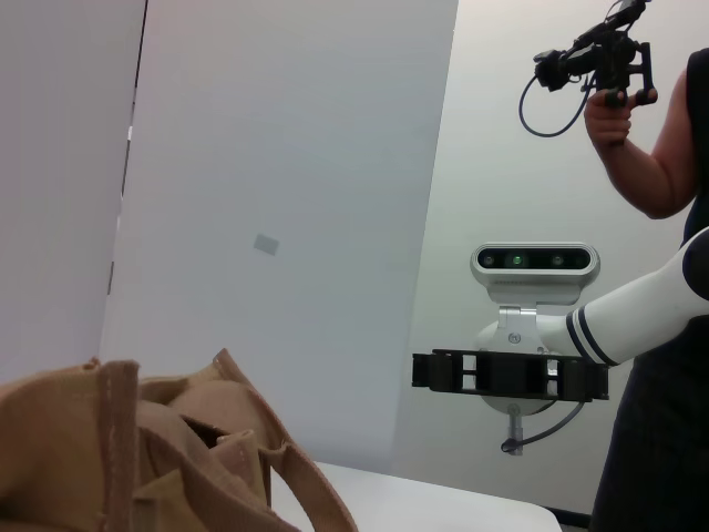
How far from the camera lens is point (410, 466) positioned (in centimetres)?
190.3

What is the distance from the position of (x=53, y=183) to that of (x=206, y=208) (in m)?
0.188

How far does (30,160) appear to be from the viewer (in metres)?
0.701

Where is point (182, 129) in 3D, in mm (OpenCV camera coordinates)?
(-212, -180, 872)

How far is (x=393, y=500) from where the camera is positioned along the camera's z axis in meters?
0.747

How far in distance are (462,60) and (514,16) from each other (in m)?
0.162

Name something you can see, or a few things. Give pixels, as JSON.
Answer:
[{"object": "person", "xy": [654, 155]}]

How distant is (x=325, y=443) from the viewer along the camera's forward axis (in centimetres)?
85.6

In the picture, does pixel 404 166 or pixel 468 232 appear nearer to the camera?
pixel 404 166

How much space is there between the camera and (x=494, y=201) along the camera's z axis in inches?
70.72

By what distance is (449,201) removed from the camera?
5.903ft

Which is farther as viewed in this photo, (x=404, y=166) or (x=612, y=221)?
(x=612, y=221)

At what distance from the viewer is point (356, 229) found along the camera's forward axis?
0.853m

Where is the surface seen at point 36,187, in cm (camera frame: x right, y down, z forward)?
(-32.6, -8.5, 71.4)

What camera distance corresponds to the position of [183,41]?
87.5 centimetres

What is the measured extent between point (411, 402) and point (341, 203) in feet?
3.772

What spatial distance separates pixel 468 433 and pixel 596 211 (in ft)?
2.290

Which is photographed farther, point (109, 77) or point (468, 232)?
point (468, 232)
